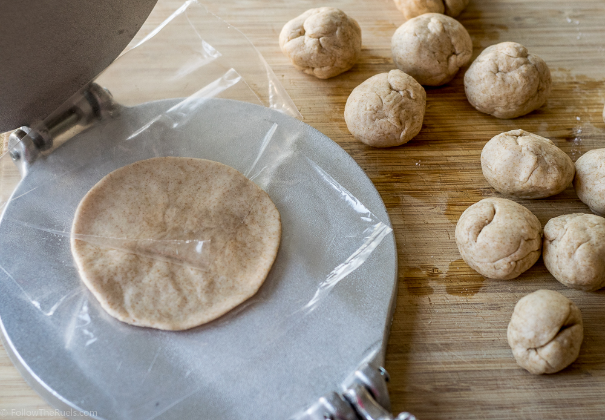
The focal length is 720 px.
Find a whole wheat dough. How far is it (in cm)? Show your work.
Position in the image: (167, 241)
Edge pixels: (72, 252), (279, 230)
Size in pixels = √((279 - 72)² + (252 - 230)²) = 208 px
Physical size ≈ 9.5 cm
Depth = focal length × physical size / size in pixels = 720 × 9.5 / 208 = 32.9 cm
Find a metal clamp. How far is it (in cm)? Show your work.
Position in the image: (59, 125)
Edge pixels: (11, 157), (109, 92)
Size in pixels = √((109 - 11)² + (157 - 92)²) = 118 px
Physical size ≈ 5.8 cm
Depth = focal length × physical size / size in pixels = 720 × 5.8 / 118 = 35.4 cm
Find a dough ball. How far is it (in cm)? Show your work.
Position in the image: (526, 166)
Edge pixels: (481, 155), (573, 177)
Size in pixels = √((573 - 481)² + (177 - 155)²) = 95 px
Physical size ≈ 4.6 cm
Depth = focal length × physical size / size in pixels = 720 × 4.6 / 95 = 34.9 cm
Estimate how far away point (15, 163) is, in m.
0.350
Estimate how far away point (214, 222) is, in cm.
33.7
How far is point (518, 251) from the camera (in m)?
0.325
